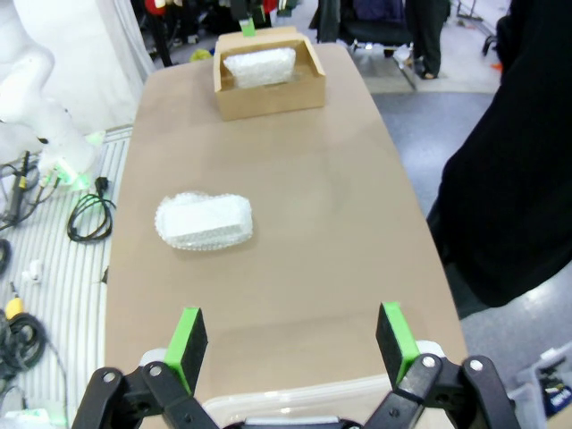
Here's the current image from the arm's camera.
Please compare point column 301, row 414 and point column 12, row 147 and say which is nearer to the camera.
point column 301, row 414
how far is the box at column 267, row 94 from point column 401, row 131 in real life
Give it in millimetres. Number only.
1489
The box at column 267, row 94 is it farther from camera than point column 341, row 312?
yes
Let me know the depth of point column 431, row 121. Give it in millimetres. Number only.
1974
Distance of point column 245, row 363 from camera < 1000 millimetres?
yes
